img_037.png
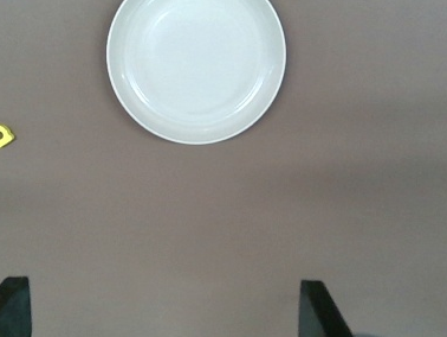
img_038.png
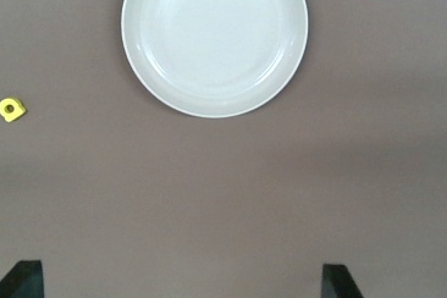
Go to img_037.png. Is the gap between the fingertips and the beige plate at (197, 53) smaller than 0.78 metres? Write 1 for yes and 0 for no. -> 1
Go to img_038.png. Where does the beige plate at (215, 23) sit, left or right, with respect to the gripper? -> Right
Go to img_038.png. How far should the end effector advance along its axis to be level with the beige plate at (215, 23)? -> 0.372 metres
